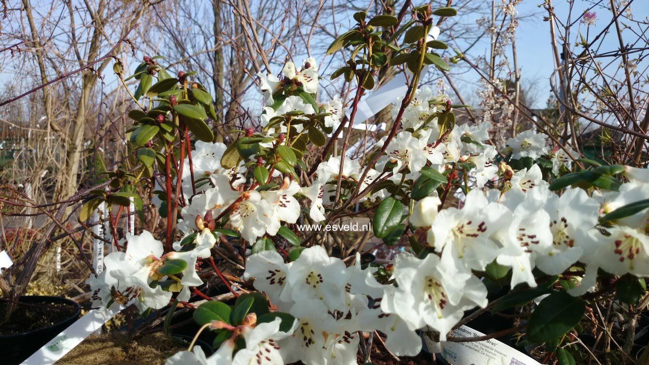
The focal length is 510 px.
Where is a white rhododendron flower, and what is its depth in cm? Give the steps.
Position in the image: (528, 145)
Endpoints: (507, 145), (546, 144)
Size in the image = √((546 - 507)² + (145 - 144)²) = 39 px
Real size ≈ 4.7 cm
Distance from the camera = focal length × real size / size in the image = 510 × 4.7 / 39 = 61.5 cm
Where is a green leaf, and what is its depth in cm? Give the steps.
Position in the image: (555, 317)
Endpoints: (527, 337), (581, 298)
Size in the image = √((581 - 527)² + (337 - 298)²) = 67 px
Real size ≈ 3.6 cm
Distance from the camera = focal length × real size / size in the image = 510 × 3.6 / 67 = 27.4 cm
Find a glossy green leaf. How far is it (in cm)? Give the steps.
Position in the image: (518, 298)
Endpoints: (491, 308), (550, 289)
Size in the image = √((550 - 491)² + (308 - 289)²) = 62 px
Real size ≈ 3.6 cm
Distance from the camera = focal length × real size / size in the image = 510 × 3.6 / 62 = 29.6 cm
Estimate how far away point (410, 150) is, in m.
0.414
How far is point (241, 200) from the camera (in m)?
0.368
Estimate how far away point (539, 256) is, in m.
0.259
